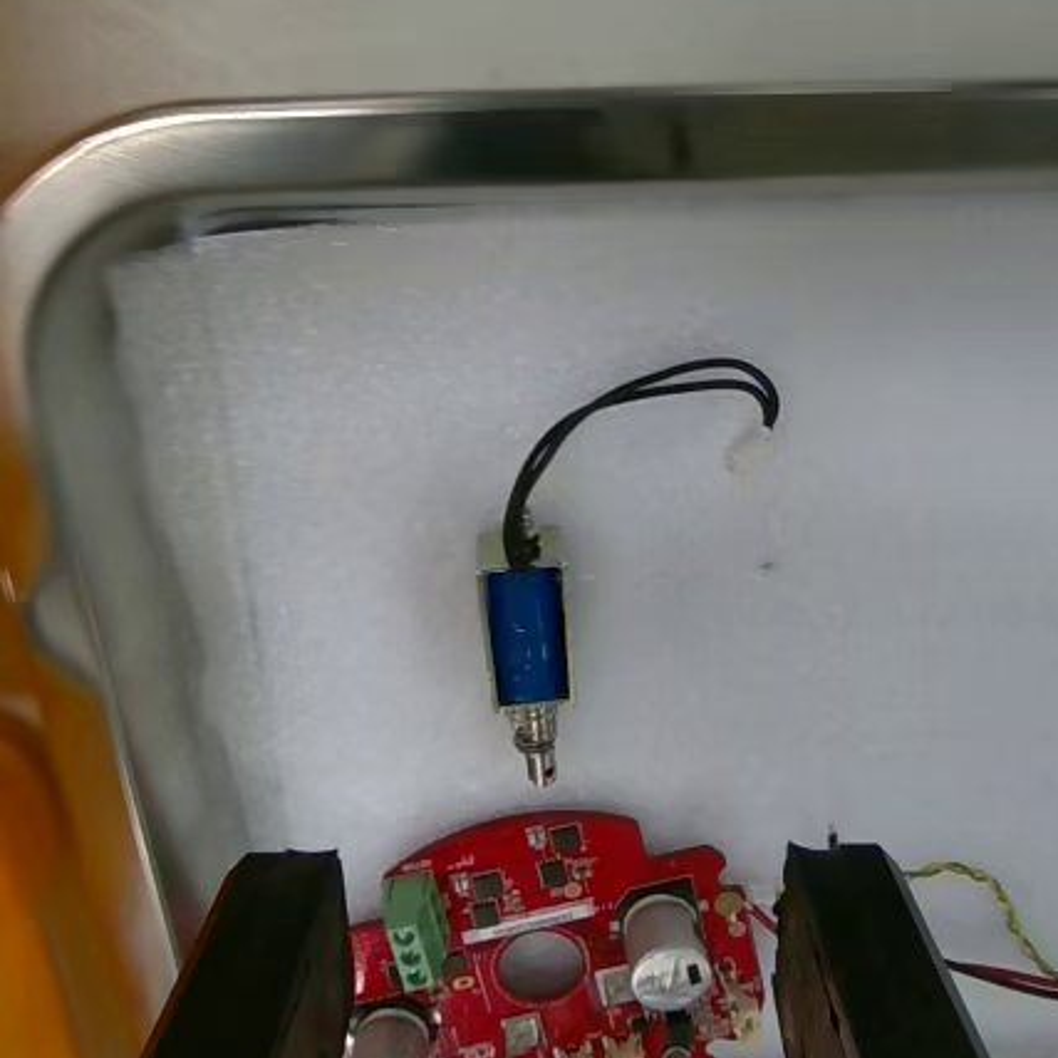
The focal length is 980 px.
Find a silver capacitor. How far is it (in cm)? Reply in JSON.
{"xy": [667, 952], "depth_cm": 18.9}
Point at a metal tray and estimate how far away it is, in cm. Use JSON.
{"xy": [110, 600], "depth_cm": 15.0}
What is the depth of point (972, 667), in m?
0.197
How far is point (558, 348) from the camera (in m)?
0.165
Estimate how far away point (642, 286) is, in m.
0.163
